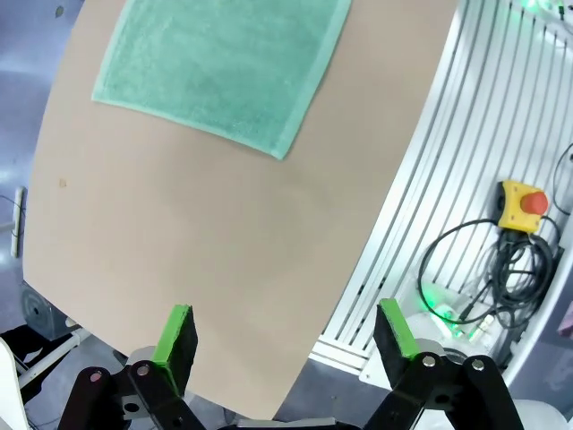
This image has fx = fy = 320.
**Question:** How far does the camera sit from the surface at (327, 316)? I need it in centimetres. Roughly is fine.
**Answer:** It's 44 cm away.

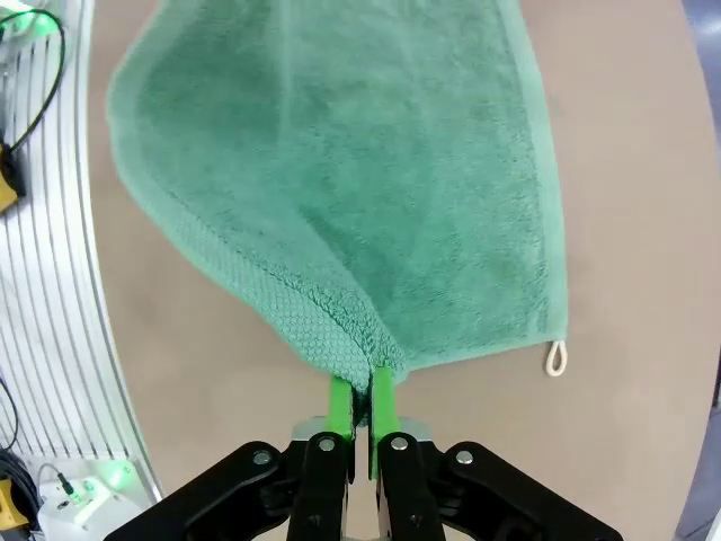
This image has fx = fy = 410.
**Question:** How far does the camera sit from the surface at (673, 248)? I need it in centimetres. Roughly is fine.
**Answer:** It's 31 cm away.

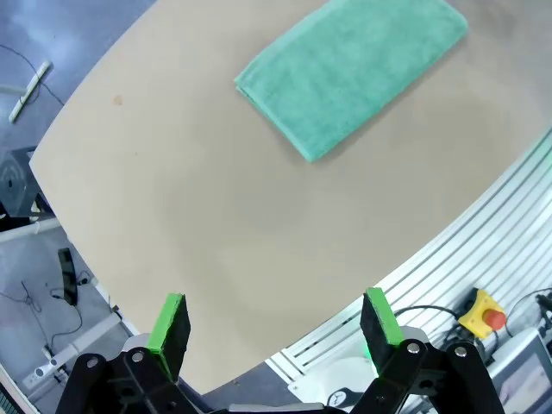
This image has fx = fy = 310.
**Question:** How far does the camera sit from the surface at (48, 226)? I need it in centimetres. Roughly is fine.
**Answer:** It's 115 cm away.

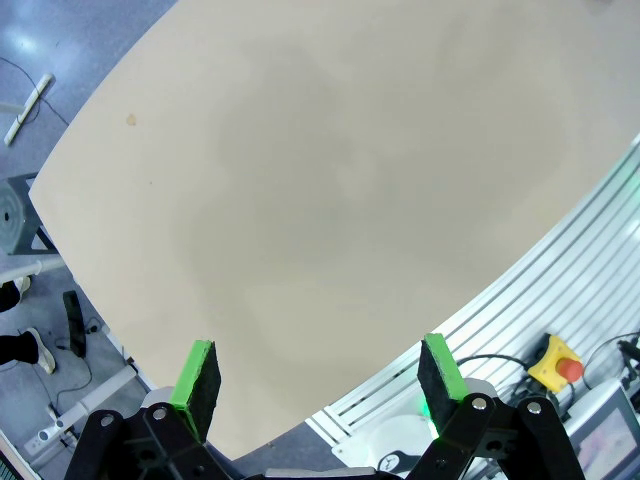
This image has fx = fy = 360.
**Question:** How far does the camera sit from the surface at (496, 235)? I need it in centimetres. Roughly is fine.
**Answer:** It's 42 cm away.

